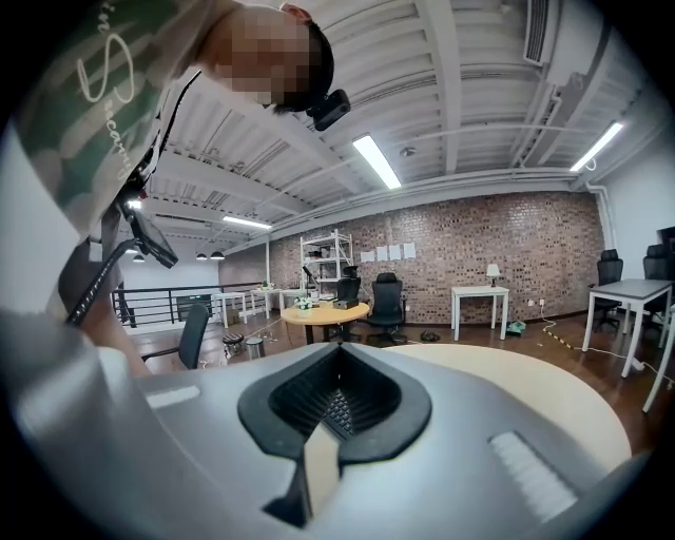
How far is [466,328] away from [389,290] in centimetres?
160.9

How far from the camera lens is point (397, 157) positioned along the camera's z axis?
2.239 metres

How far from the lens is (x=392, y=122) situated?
1.549 metres

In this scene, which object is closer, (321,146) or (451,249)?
(321,146)

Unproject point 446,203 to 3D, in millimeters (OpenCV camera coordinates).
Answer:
(1972, -1179, 2542)

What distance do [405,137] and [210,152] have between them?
2.831 metres

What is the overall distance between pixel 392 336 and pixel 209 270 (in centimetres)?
646.8

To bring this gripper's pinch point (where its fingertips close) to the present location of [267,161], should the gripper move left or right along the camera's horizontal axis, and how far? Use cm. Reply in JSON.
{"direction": "left", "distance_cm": 118.5}

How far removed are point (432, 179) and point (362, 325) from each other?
302.7 cm

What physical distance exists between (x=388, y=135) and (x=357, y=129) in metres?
0.462

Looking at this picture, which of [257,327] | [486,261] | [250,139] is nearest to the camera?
[250,139]

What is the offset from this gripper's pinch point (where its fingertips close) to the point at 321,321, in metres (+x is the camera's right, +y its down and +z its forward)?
(-0.169, 0.429, 1.224)

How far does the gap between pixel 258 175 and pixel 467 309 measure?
4.481 meters

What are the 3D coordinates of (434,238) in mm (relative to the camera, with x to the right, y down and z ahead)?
(1722, -502, 2687)

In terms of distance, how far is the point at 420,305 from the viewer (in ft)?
9.196

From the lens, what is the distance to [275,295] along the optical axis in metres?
4.850

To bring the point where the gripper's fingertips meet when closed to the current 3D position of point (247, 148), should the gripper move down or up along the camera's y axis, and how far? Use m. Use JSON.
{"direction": "up", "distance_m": 1.742}

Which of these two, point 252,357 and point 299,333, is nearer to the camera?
point 252,357

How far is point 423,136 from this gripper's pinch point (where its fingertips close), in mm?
2212

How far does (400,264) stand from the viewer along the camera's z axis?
3015 millimetres

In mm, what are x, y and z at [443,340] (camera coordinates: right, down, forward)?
(1589, 1158, 2088)

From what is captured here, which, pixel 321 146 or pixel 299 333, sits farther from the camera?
pixel 299 333

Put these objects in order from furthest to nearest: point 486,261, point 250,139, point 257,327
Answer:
point 257,327 → point 486,261 → point 250,139

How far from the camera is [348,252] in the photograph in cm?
358.1

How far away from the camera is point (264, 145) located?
178.1 cm

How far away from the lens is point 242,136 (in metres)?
1.533

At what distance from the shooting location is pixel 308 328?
155.3 centimetres
